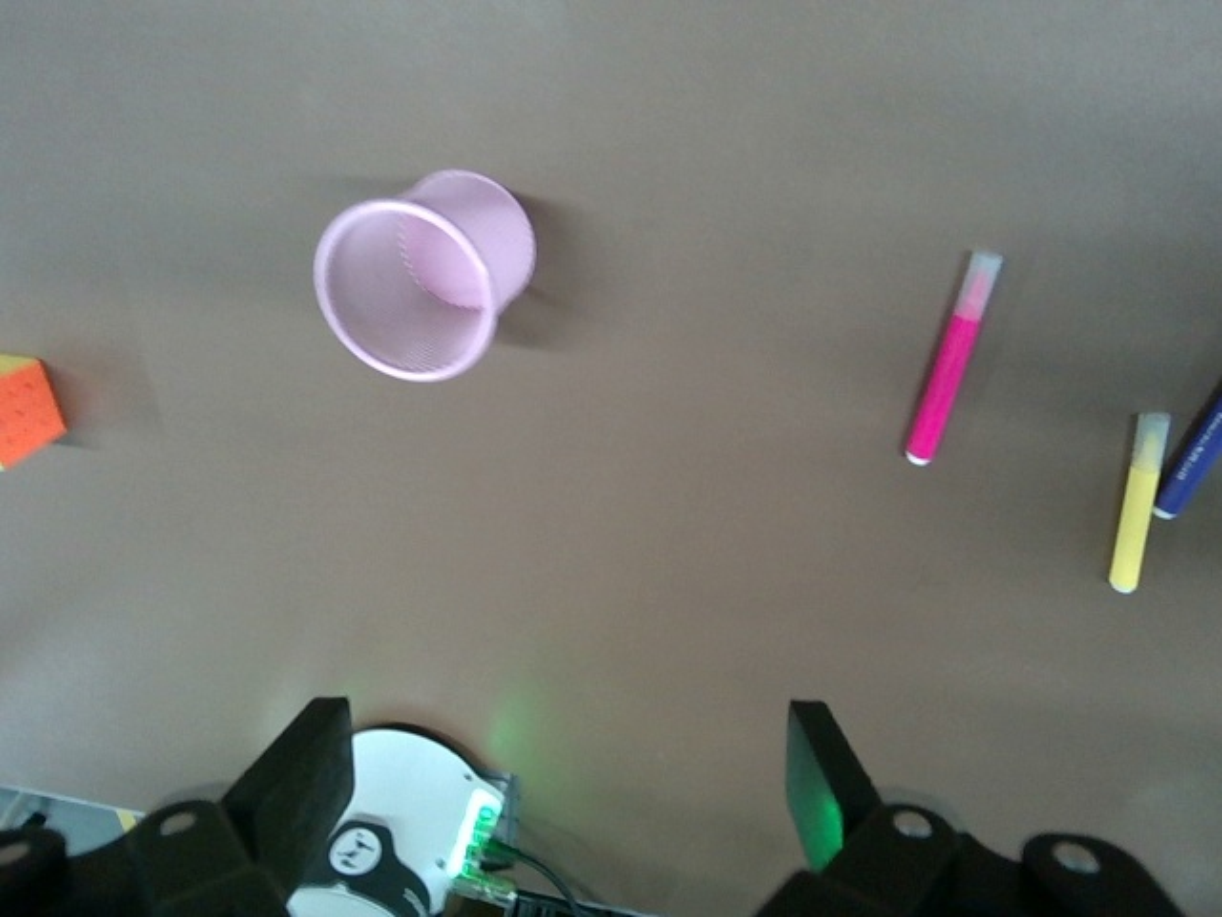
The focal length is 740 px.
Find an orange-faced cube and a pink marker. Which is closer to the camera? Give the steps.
Orange-faced cube: at (23, 411), depth: about 51.8 cm
Pink marker: at (951, 360), depth: about 42.5 cm
Compare the depths: 42.5 < 51.8
Closer to the camera: pink marker
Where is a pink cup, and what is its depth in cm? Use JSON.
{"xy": [424, 274], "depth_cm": 44.6}
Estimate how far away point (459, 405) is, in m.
0.498
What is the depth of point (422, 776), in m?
0.662
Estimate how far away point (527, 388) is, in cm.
48.4
